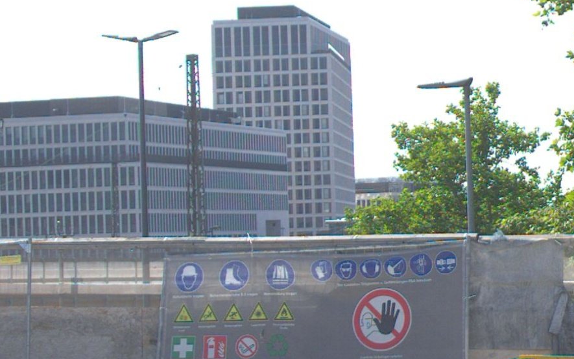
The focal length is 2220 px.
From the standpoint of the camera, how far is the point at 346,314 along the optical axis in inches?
929

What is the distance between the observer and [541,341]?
23.0 meters

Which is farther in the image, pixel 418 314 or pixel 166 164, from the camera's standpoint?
pixel 166 164

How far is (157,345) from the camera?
80.0 ft

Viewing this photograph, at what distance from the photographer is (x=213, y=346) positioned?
24018mm

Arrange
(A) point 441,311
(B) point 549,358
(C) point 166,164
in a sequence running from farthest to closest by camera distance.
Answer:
(C) point 166,164 > (A) point 441,311 > (B) point 549,358

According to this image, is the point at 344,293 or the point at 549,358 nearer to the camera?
the point at 549,358

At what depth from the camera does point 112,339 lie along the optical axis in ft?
80.7

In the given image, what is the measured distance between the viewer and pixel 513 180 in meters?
66.5

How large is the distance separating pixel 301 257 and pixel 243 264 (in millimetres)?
666

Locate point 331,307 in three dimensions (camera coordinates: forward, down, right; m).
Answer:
(23.66, 1.35, 0.47)

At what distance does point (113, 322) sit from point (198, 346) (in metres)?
1.15

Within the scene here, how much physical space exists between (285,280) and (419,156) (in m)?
44.0

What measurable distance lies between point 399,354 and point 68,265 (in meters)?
3.99

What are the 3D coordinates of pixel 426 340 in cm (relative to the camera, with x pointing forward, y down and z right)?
(2319, 167, 146)

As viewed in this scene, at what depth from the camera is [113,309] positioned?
2460 cm

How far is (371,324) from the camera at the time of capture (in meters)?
23.5

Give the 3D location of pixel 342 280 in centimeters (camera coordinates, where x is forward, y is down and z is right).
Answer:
(2359, 107, 58)

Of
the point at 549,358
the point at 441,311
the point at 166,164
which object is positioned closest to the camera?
the point at 549,358

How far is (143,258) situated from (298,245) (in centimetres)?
180

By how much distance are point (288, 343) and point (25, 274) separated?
10.7ft

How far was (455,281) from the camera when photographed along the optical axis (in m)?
23.1
